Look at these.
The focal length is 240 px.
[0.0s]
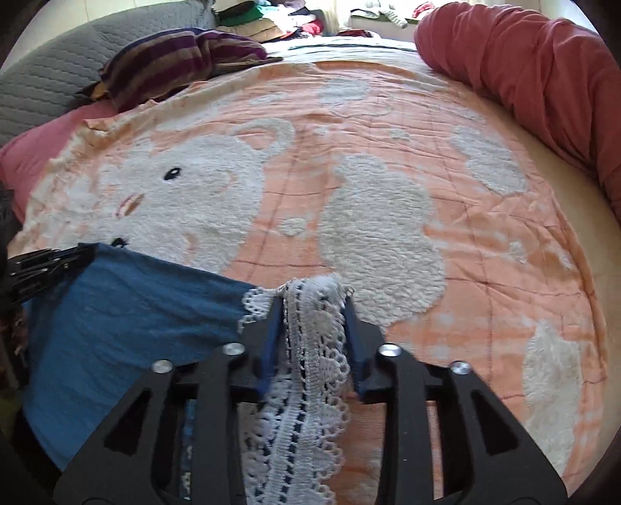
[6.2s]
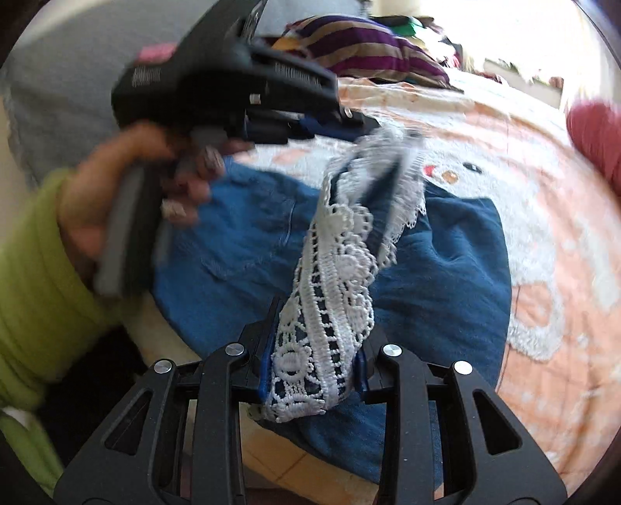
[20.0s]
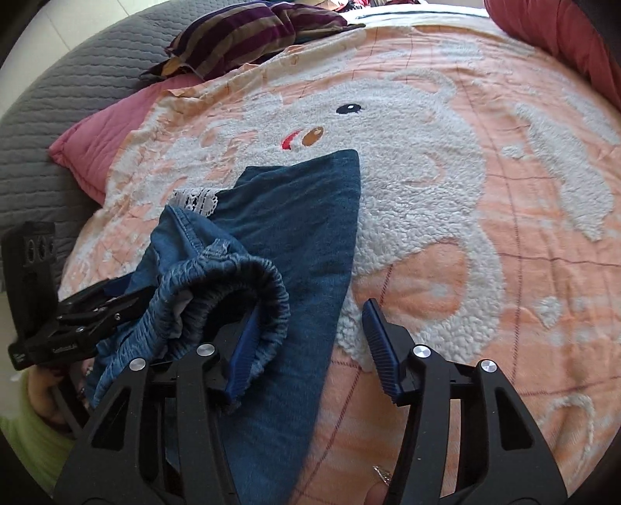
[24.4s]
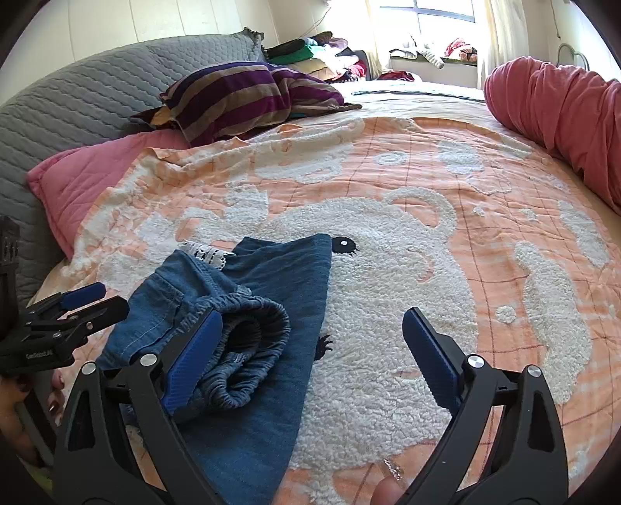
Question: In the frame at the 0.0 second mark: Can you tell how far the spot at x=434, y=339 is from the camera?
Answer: 10.9 cm.

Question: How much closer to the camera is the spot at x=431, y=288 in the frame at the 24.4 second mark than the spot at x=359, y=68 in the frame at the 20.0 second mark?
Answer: 11.3 cm.

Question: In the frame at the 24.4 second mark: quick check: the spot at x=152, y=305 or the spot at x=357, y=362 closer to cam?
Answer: The spot at x=357, y=362.

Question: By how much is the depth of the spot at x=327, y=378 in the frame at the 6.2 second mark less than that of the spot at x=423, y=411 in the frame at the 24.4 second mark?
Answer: 4.2 cm.

